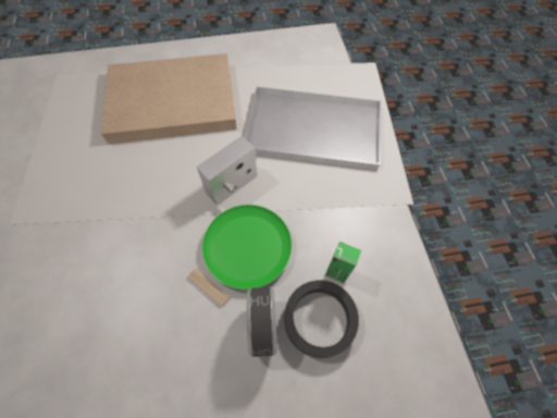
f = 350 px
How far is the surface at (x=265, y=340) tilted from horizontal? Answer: around 41°
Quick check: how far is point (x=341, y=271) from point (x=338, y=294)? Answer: around 1.3 inches
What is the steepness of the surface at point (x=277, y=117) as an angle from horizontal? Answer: around 0°
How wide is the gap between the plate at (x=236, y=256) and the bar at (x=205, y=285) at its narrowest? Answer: around 0.4 inches
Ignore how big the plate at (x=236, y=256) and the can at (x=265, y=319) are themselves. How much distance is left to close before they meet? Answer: around 0.6 inches
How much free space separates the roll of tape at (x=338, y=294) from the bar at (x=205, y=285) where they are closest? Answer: around 3.2 inches
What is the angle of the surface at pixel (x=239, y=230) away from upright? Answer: around 90°
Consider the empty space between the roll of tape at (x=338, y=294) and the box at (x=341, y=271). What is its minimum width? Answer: around 0.5 inches
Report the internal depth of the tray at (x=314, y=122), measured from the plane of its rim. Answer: around 0.6 inches
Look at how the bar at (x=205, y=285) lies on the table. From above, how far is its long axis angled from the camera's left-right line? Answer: around 39°
